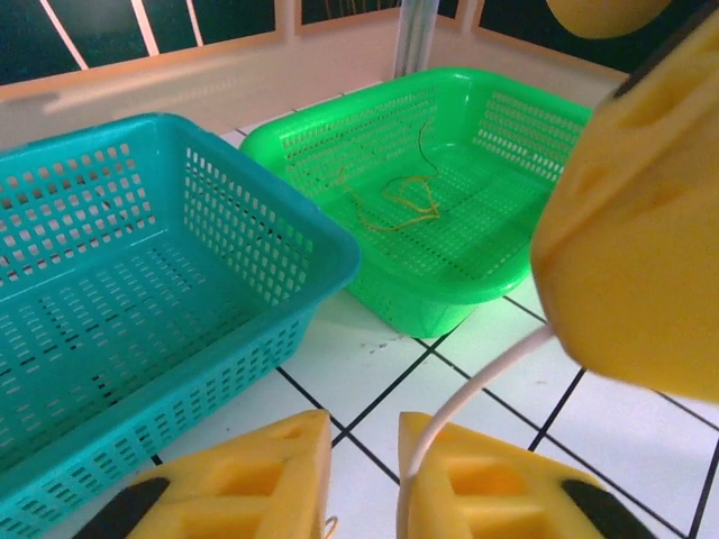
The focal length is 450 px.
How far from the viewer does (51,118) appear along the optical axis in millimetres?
423

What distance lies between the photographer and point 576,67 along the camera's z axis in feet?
1.995

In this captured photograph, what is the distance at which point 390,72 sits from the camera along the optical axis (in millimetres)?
767

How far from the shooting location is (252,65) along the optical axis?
558mm

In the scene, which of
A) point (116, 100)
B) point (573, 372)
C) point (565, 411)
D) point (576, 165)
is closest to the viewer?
point (576, 165)

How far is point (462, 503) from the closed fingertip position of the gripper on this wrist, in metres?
0.037

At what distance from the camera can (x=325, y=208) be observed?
1.554ft

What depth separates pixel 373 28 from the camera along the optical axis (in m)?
0.682

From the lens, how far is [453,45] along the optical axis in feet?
2.344

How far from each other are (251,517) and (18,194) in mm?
380

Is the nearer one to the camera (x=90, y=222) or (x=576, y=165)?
(x=576, y=165)

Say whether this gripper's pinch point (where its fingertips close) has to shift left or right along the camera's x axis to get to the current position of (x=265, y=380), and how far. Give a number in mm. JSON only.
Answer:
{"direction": "left", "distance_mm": 69}

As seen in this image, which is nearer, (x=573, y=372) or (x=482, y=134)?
(x=573, y=372)

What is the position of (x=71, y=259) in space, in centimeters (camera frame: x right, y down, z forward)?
(-24.4, -1.0, 37.6)

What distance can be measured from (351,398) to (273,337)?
0.273 ft

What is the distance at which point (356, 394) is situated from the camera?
1.069ft

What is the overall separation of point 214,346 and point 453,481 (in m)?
0.172

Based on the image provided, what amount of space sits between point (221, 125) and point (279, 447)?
56.3cm

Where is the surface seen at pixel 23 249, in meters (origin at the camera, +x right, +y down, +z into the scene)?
(-0.265, -0.018, 0.348)

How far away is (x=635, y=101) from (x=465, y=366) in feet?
1.018

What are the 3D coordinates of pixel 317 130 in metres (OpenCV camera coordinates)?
(-0.040, -0.140, 0.439)

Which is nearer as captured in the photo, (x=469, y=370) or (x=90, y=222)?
(x=469, y=370)

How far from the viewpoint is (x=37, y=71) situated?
1.311 feet

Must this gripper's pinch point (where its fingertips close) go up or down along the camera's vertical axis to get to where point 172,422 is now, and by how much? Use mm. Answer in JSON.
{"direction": "down", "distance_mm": 54}

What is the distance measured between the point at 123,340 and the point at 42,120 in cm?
24.5

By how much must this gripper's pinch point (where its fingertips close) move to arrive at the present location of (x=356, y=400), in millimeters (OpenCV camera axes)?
(-2, 59, 229)

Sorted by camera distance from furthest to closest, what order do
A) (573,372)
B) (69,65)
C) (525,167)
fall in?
1. (525,167)
2. (69,65)
3. (573,372)
